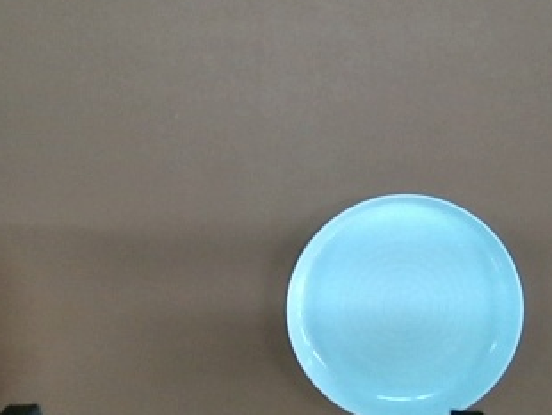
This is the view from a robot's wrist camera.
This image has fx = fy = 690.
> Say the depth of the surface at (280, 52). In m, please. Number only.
0.541
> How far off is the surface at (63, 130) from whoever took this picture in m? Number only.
0.559
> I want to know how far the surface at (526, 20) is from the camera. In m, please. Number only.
0.526
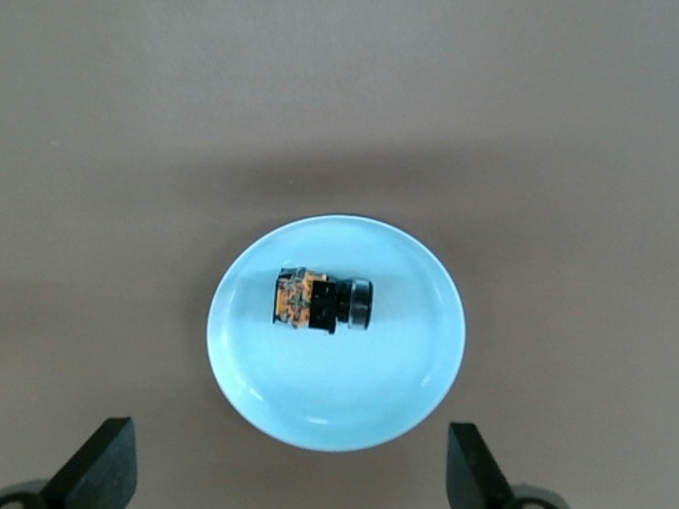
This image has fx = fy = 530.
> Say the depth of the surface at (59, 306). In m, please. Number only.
0.390
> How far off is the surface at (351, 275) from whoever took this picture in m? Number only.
0.392
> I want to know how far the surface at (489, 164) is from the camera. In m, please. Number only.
0.375
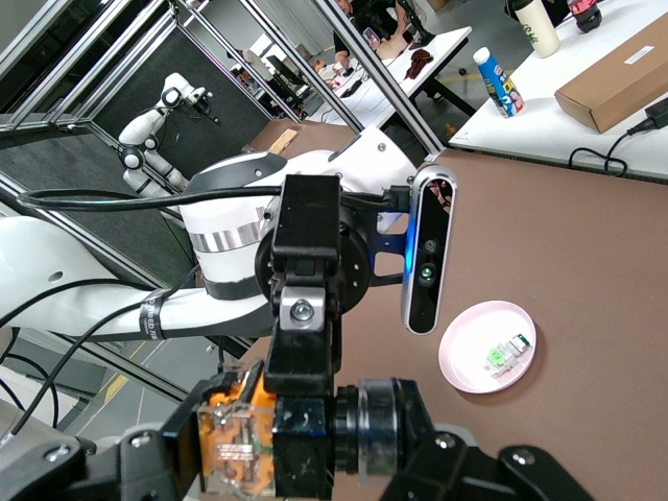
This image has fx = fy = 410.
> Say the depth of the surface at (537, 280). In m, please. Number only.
0.750
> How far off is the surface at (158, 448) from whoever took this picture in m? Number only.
0.109
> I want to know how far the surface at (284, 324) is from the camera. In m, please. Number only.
0.137
